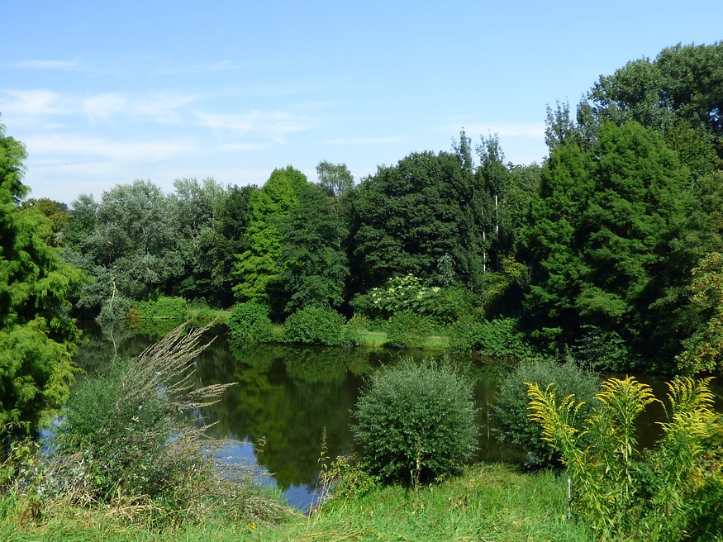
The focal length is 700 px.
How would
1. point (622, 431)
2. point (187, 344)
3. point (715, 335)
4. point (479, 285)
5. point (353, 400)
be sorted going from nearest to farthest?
point (622, 431) → point (187, 344) → point (715, 335) → point (353, 400) → point (479, 285)

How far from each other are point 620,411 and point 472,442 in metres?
10.1

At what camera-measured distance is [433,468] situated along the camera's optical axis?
15.7 m

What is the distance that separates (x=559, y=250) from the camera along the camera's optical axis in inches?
1287

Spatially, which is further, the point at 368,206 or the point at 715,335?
the point at 368,206

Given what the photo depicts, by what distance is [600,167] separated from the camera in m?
31.8

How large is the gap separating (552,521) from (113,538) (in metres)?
3.92

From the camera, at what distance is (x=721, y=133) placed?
1648 inches

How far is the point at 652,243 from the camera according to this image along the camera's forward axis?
29.1 meters

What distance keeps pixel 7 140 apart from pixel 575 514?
13.6 meters

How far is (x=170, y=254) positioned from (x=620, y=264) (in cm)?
2878

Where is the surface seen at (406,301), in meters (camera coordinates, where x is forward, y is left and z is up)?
(40.95, -2.61, -1.80)

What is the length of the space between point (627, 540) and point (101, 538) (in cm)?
452

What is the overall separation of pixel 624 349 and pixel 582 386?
14.3 metres

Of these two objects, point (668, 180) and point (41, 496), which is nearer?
point (41, 496)

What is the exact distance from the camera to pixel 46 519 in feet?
21.7

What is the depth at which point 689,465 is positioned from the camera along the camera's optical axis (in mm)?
6158

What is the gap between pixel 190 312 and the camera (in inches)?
1839

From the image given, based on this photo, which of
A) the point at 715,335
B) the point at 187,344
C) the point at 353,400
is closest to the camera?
the point at 187,344

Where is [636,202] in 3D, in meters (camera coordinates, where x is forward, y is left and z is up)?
(30.03, -11.82, 2.94)

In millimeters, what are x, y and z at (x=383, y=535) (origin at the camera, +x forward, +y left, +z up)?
(5921, -187, -2216)

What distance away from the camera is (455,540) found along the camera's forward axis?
18.9 ft

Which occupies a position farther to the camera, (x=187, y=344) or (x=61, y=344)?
(x=61, y=344)
